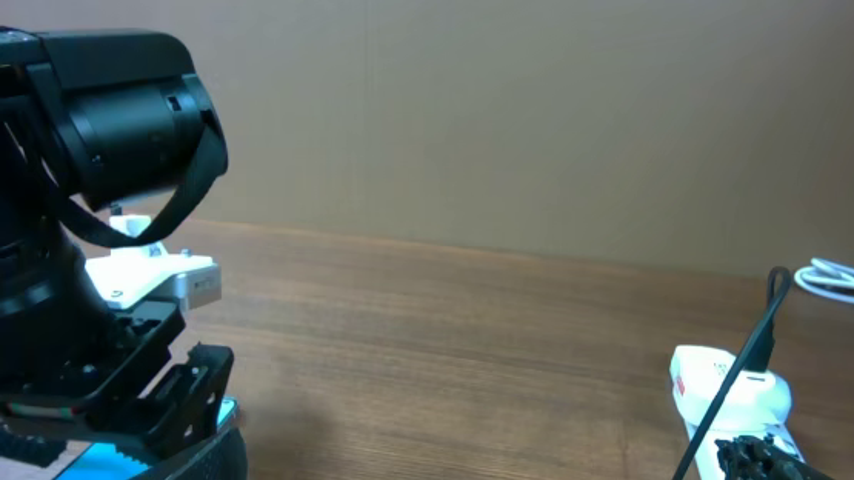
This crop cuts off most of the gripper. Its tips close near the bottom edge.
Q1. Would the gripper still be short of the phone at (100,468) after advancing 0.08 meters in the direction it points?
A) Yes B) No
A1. A) Yes

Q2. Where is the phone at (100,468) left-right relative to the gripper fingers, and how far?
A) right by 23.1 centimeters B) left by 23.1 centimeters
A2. B) left by 23.1 centimeters

